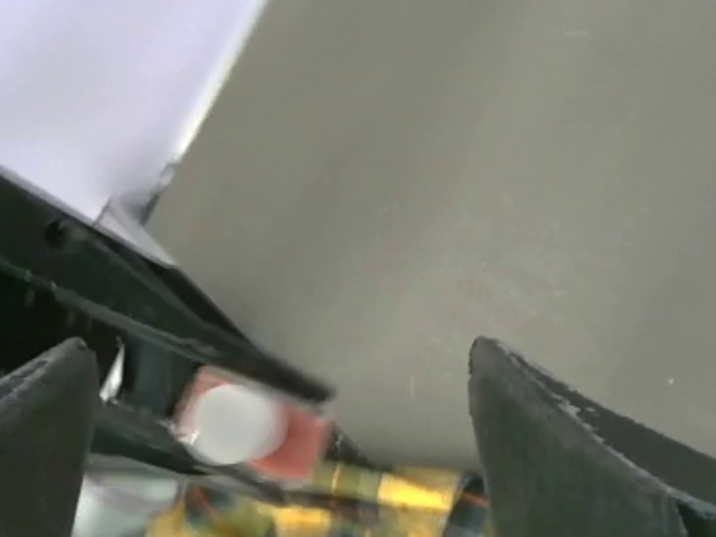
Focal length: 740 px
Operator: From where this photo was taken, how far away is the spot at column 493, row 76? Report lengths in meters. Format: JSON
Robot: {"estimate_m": 0.615}
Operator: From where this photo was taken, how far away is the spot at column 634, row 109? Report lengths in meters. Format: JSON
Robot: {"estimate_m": 0.545}
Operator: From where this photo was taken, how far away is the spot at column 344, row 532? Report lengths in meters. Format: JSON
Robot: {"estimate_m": 0.592}
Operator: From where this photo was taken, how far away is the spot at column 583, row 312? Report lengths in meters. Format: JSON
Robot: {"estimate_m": 0.538}
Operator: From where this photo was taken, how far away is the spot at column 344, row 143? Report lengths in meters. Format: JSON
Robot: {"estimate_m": 0.691}
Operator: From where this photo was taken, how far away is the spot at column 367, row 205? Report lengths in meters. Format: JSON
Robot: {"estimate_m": 0.663}
